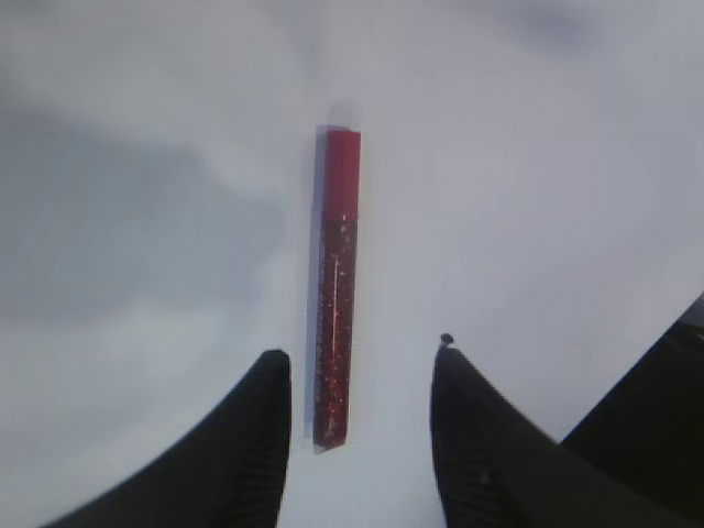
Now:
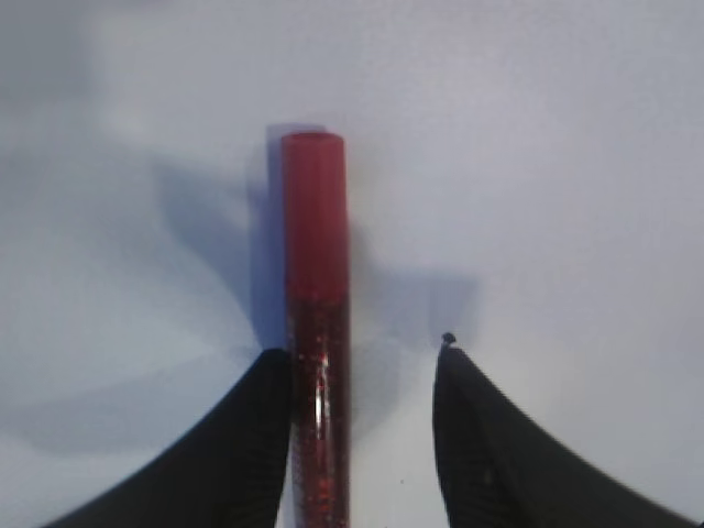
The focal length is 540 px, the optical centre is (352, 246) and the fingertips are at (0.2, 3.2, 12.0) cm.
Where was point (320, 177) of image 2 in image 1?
[348, 153]
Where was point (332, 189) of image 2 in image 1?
[353, 161]
